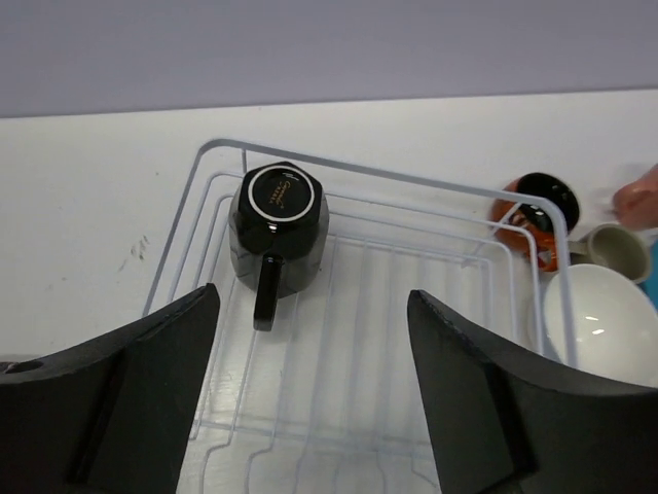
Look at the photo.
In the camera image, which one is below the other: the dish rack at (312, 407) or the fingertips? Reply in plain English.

In the camera image, the dish rack at (312, 407) is below the fingertips.

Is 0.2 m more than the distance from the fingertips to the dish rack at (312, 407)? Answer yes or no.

No.

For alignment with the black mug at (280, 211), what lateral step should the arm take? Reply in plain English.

0.029 m to the left.

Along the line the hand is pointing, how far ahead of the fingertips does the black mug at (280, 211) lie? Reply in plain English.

The black mug at (280, 211): 0.117 m.

